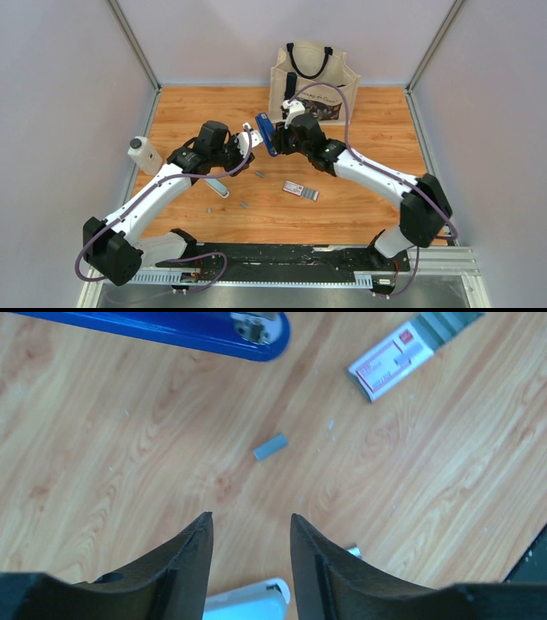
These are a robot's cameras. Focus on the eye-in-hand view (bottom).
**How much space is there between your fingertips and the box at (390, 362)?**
22.2 centimeters

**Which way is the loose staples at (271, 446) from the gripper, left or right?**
Right

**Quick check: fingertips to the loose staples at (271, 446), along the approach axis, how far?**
14.3 centimeters

